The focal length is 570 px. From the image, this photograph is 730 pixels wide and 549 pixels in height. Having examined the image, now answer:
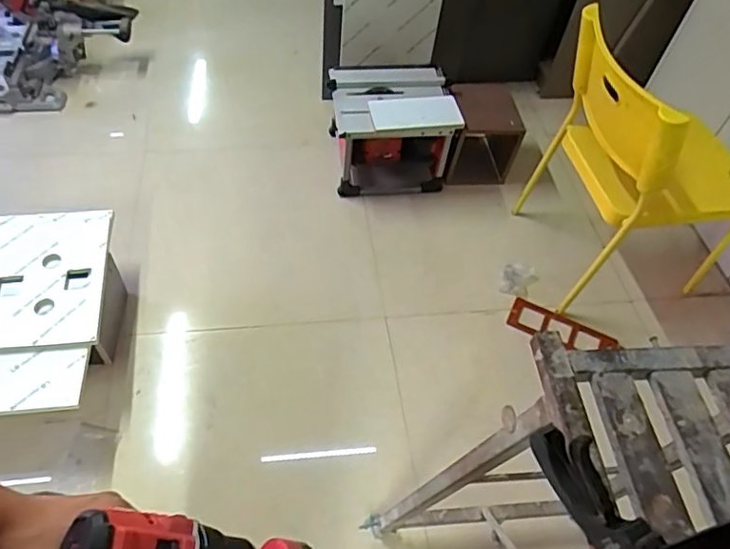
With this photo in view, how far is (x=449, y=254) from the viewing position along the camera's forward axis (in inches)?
83.83

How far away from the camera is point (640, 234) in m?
1.903

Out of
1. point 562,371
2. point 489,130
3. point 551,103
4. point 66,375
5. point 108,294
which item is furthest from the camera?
point 551,103

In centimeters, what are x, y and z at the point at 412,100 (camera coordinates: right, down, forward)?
(15.8, -58.2, 188.2)

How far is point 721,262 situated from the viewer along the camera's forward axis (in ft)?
6.348

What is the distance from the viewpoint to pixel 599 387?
2.207 feet

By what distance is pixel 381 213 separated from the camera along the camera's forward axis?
2.119 meters

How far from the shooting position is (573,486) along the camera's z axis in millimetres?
546

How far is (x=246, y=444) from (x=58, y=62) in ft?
5.345

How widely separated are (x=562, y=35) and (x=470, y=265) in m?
1.058

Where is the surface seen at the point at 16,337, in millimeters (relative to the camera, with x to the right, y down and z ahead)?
(-848, 154, 1338)

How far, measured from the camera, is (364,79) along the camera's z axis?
1.978 metres

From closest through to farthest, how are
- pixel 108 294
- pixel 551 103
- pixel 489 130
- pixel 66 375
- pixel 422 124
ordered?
pixel 66 375 < pixel 108 294 < pixel 422 124 < pixel 489 130 < pixel 551 103

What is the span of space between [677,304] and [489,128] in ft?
2.794

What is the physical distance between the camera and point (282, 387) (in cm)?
159.9

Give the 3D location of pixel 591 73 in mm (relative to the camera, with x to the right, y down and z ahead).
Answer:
(591, -525, 1493)

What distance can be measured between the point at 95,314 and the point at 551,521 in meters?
1.209

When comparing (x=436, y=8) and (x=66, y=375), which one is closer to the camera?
(x=66, y=375)

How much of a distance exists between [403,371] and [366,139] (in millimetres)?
739

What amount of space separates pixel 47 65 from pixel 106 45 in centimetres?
23.2

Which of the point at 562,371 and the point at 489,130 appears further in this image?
the point at 489,130

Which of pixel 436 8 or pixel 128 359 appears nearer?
pixel 128 359

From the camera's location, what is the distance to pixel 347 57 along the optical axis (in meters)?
2.152
